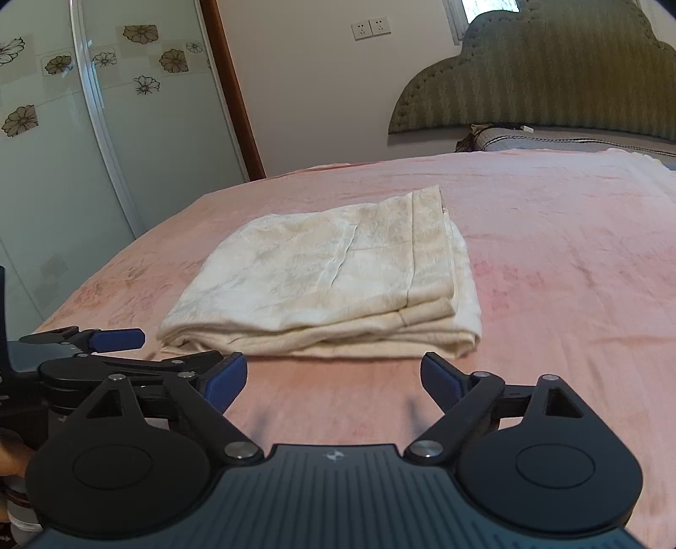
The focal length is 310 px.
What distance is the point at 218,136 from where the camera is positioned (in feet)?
4.789

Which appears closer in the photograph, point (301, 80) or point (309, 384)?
point (309, 384)

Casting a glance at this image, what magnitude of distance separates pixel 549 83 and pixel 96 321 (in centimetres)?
175.1

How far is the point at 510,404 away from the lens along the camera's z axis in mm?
81

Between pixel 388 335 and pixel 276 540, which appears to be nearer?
pixel 276 540

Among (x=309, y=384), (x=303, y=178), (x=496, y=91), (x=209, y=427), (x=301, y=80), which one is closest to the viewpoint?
(x=209, y=427)

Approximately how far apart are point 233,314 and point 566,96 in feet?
5.362

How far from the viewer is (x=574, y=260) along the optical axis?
10.10 inches

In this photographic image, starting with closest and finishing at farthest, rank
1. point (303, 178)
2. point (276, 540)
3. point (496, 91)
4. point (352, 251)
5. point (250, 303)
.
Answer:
point (276, 540), point (250, 303), point (352, 251), point (303, 178), point (496, 91)

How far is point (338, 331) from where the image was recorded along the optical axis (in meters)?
0.224

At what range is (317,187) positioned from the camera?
644mm

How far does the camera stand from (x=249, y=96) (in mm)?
1501

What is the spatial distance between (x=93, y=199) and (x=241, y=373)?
1112 millimetres

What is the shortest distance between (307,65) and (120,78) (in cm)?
92.3

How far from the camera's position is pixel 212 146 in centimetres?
142.2

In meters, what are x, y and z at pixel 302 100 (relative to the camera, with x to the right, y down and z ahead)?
(-0.184, -0.975, 1.450)

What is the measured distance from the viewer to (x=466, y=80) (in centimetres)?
112.0

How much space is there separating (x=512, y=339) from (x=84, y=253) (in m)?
1.155

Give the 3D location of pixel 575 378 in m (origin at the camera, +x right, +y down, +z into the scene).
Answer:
(0.160, 0.062, 0.161)

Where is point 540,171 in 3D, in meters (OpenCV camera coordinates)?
(0.383, -0.217, 0.480)

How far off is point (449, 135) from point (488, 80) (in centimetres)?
34.9

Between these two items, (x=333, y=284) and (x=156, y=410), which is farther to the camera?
(x=333, y=284)

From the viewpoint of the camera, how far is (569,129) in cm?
106.0
